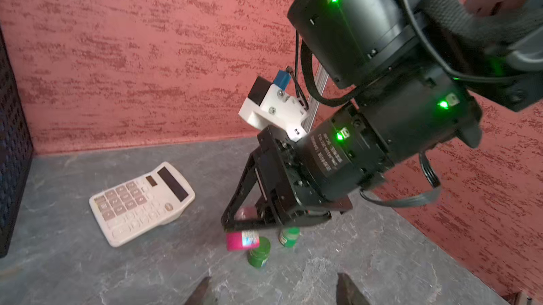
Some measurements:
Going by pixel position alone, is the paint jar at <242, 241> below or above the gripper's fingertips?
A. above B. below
A.
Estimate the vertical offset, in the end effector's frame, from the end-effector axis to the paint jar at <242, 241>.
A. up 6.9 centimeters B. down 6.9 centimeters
B.
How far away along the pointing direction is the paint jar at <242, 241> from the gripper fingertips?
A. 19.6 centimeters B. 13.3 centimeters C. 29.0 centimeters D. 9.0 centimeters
D.
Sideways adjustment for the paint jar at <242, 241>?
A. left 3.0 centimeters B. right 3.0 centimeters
A.
